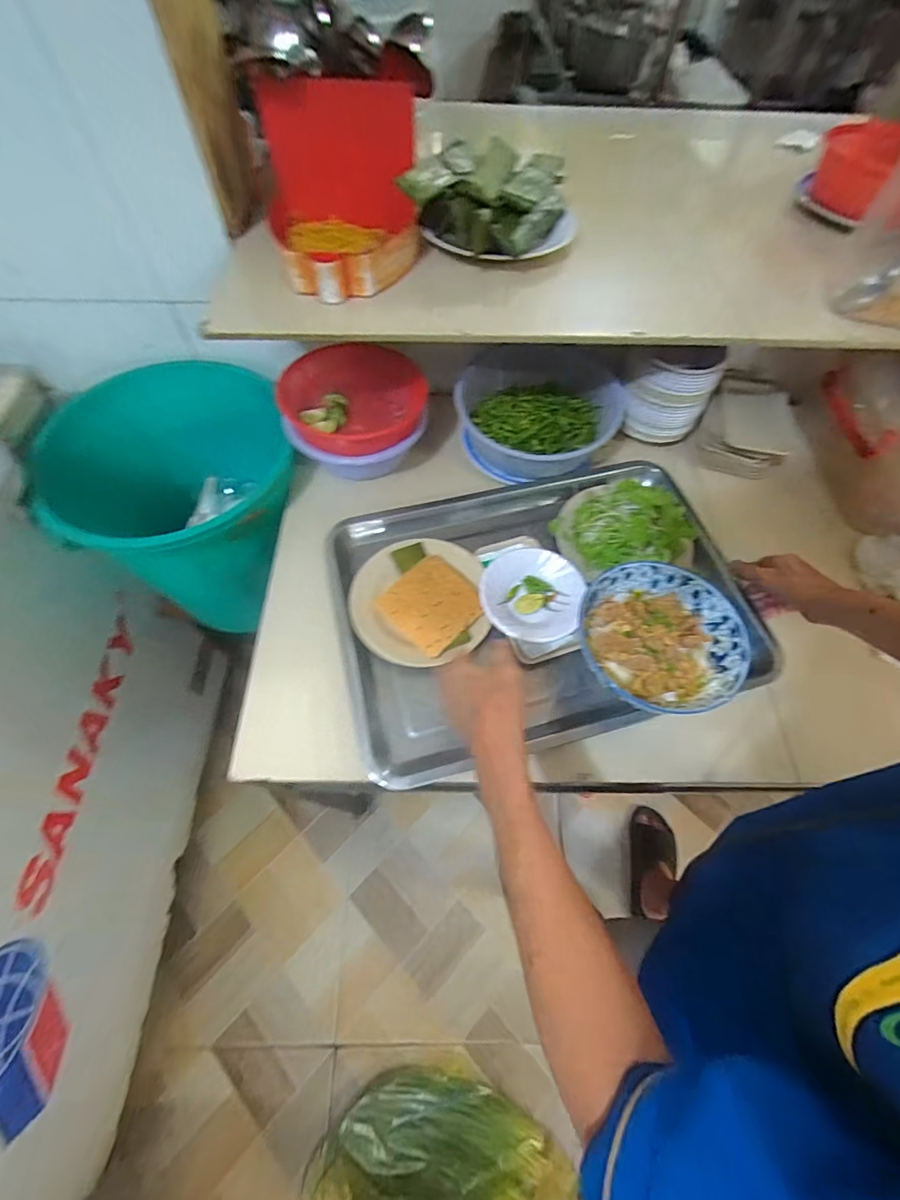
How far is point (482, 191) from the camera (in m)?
0.516
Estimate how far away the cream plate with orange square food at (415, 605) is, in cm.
54.9
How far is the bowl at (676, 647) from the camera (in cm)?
50.3
